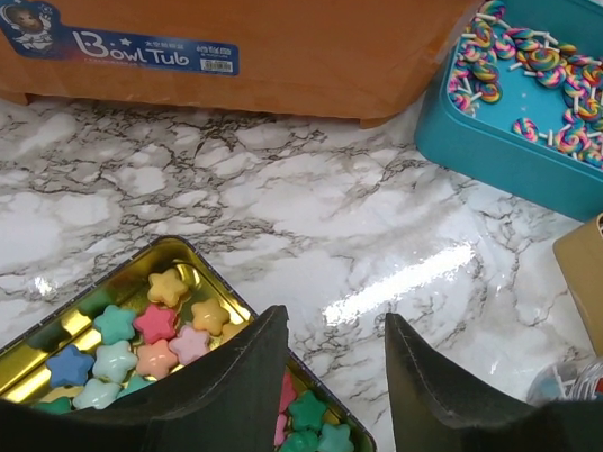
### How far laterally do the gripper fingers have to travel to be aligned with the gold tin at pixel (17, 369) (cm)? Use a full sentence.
Taken left-right from the claw, the gold tin at pixel (17, 369) is located 17.4 cm to the left.

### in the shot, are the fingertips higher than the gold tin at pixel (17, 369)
Yes.

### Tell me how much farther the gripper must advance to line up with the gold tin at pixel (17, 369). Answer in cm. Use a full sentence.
The gripper's remaining advance to be level with the gold tin at pixel (17, 369) is 2.7 cm.

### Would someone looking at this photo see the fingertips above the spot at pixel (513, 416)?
Yes.

